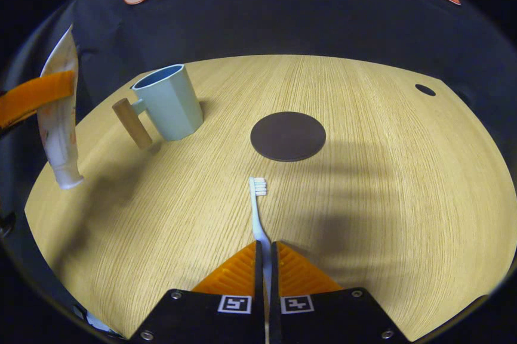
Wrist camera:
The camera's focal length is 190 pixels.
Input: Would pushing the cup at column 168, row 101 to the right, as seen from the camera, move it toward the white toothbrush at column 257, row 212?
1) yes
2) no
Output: 1
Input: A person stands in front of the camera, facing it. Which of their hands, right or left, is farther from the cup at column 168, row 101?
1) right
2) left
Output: 2
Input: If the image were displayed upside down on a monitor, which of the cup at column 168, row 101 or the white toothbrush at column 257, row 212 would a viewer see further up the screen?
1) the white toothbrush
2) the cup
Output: 1
